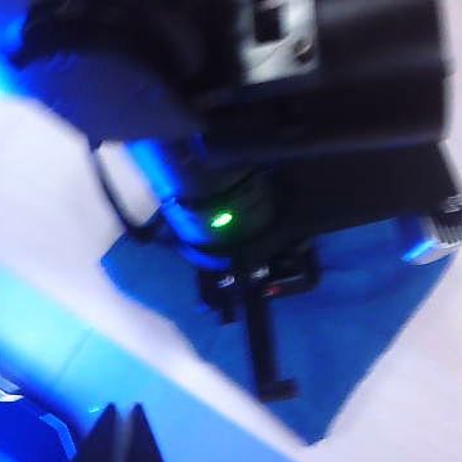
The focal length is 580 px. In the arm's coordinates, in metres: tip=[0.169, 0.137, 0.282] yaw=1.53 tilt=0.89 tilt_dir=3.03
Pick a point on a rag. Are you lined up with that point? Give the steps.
Rag: at (363, 303)
Spot straight below the gripper: (125, 393)
Error right in the image ≈ 0.138 m
Error up in the image ≈ 0.054 m
Image right, in the arm's axes = (cos(yaw), sin(yaw)) = (cos(1.53), sin(1.53)) = (0.041, 0.999)
Image up, in the arm's axes = (-sin(yaw), cos(yaw)) = (-0.999, 0.041)
Move = error right × image right + error up × image up = 0.138 × (0.041, 0.999) + 0.054 × (-0.999, 0.041) = (-0.048, 0.140) m
Target = tip + move = (0.169, 0.137) + (-0.048, 0.140) = (0.121, 0.277) m
Distance to move = √((-0.048)² + 0.140²) = 0.148 m
Lined up (within 0.02 m)? 0.148 ≥ 0.02, so no
